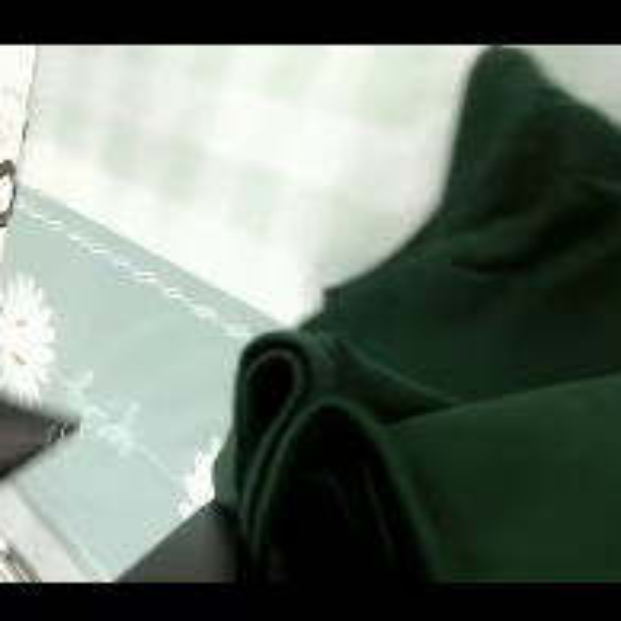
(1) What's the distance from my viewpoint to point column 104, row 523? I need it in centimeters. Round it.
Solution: 57 centimeters
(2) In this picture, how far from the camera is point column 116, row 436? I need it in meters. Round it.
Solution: 0.56 meters
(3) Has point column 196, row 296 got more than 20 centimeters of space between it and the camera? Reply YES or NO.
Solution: YES
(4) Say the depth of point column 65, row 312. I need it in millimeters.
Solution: 617 millimeters
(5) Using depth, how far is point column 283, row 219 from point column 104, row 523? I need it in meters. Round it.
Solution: 0.30 meters
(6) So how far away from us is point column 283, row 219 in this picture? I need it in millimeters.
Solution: 434 millimeters
